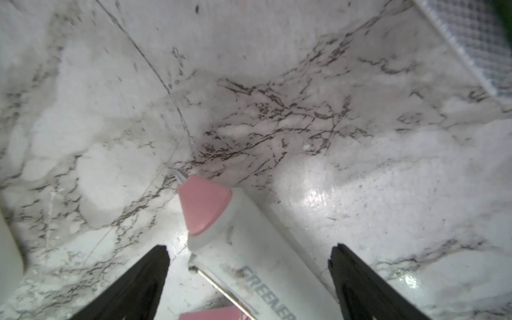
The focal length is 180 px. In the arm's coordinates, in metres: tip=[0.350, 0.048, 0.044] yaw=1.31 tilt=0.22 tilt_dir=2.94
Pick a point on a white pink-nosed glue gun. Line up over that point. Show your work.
White pink-nosed glue gun: pixel (249, 263)
Spot straight below the gripper: (250, 257)
Offset right in the image ≈ 0.000 m
Offset up in the image ≈ 0.000 m
Image right, in the arm's axes = (cos(yaw), sin(yaw)) = (cos(1.31), sin(1.31)) = (0.258, 0.966)
Image up, in the arm's axes = (-sin(yaw), cos(yaw)) = (-0.966, 0.258)
Move = offset right × image right + offset up × image up = 0.000 × (0.258, 0.966) + 0.000 × (-0.966, 0.258) = (0.000, 0.000) m
Goal = tip + move = (0.350, 0.048) + (0.000, 0.000) = (0.350, 0.048) m
Length of the move = √(0.000² + 0.000²) = 0.000 m
Lined up already (within 0.02 m)? 0.000 < 0.02, so yes
